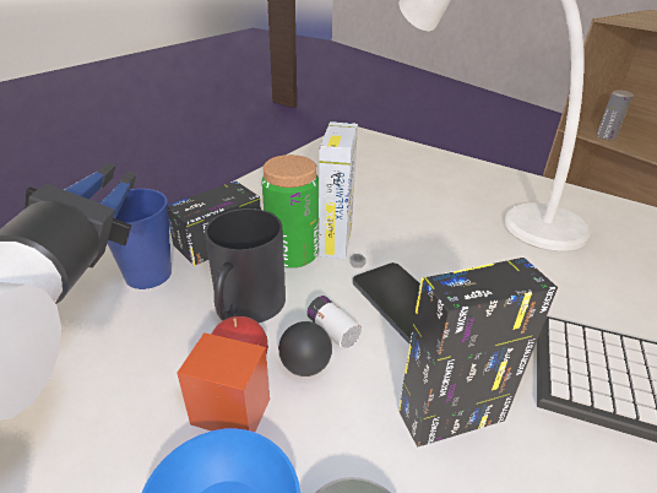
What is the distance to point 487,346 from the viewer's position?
37.1cm

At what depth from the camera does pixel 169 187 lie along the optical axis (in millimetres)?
2436

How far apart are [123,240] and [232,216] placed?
16.3 cm

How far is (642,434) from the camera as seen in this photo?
17.32 inches

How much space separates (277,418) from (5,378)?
25.2 cm

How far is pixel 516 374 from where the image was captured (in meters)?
0.411

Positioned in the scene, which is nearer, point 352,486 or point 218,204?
point 352,486

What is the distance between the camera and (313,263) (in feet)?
2.144

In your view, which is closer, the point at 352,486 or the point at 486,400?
the point at 352,486

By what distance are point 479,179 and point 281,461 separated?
0.662m

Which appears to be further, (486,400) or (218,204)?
(218,204)

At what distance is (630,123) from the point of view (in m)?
1.518

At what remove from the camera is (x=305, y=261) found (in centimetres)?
63.7

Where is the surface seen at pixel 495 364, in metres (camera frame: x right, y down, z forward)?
(0.139, 0.099, 0.391)

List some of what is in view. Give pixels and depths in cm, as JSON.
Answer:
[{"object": "block", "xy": [224, 384], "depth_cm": 38.7}, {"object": "jar", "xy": [293, 205], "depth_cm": 57.8}, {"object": "battery", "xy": [335, 321], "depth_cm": 51.6}, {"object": "box", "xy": [471, 347], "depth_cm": 36.5}]

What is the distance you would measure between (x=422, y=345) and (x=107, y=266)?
18.39 inches

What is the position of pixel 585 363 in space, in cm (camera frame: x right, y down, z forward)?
(26.9, 12.3, 49.5)

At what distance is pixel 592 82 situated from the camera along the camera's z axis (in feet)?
4.734
